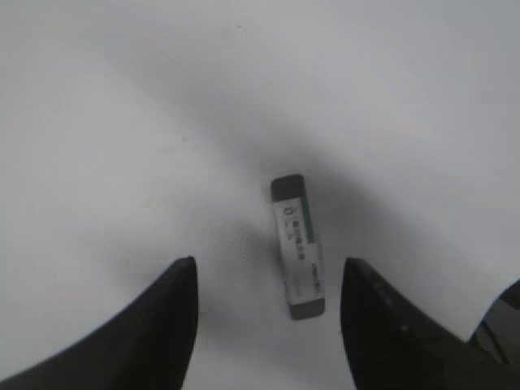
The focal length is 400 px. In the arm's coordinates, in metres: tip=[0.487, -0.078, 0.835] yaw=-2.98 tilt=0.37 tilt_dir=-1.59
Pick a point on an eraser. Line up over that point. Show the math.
Eraser: pixel (298, 248)
Spot straight below the gripper: (256, 256)
Gap right in the picture: about 0.018 m
Gap up in the picture: about 0.006 m
Picture right, in the arm's axes = (cos(yaw), sin(yaw)) = (cos(-2.98), sin(-2.98)) = (-0.987, -0.161)
Picture up, in the arm's axes = (-sin(yaw), cos(yaw)) = (0.161, -0.987)
Move = gap right * picture right + gap up * picture up = 0.018 * (-0.987, -0.161) + 0.006 * (0.161, -0.987) = (-0.017, -0.009) m
New position = tip + move = (0.487, -0.078) + (-0.017, -0.009) = (0.470, -0.087) m
Length of the move = sqrt((-0.017)^2 + (-0.009)^2) = 0.019 m
Lined up already (within 0.02 m)? 0.019 < 0.02, so yes
